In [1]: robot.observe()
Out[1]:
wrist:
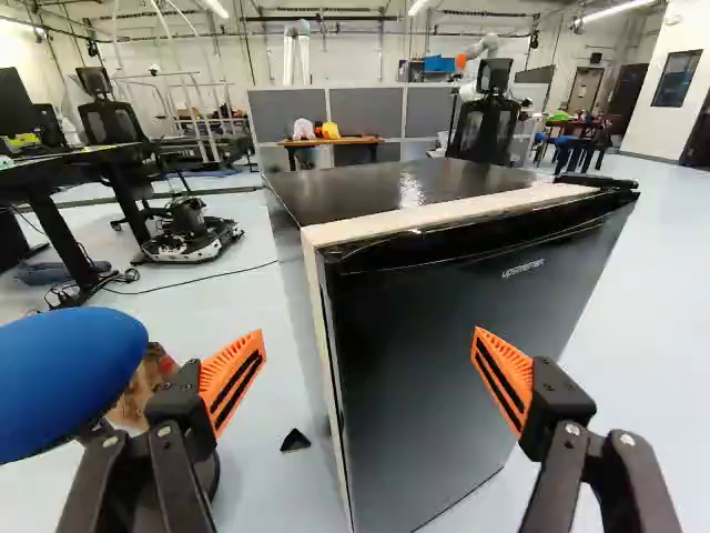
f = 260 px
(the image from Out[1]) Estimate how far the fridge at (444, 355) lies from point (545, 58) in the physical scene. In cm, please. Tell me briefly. Somewhere around 846.6 cm.
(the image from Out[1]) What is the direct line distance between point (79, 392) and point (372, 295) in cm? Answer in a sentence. My estimate is 47.0 cm.
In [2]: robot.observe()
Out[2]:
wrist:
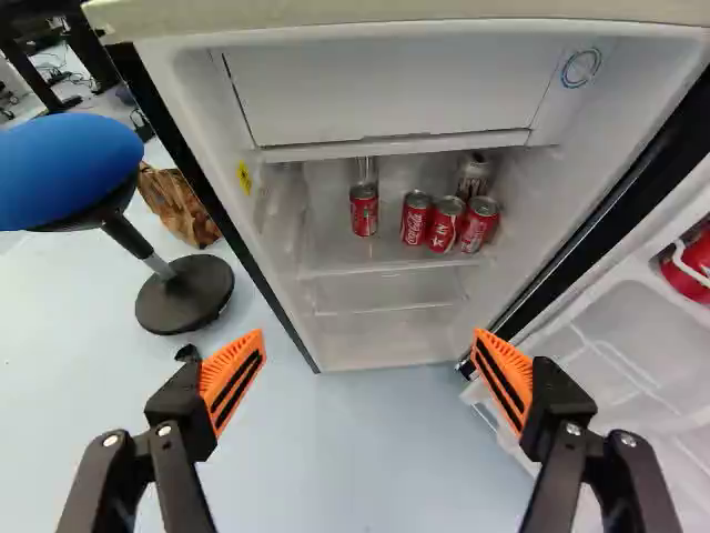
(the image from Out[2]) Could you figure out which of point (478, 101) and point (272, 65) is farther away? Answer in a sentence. My answer is point (478, 101).
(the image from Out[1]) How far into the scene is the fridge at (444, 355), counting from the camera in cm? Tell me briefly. Somewhere near 32.3 cm.
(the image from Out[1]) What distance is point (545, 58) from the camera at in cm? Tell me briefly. 586.2 cm, roughly.
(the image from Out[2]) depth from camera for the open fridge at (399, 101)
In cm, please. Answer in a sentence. Its depth is about 28.0 cm.
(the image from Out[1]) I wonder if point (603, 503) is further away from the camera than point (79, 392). No.
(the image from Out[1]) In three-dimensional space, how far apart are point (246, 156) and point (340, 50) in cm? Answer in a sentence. I'd say 319.3 cm.
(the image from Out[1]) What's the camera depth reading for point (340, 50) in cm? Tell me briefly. 574.4 cm, roughly.
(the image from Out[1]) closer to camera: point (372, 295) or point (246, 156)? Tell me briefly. Looks like point (372, 295).
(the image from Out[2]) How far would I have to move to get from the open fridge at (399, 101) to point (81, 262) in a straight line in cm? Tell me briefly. Straight line: 142.4 cm.
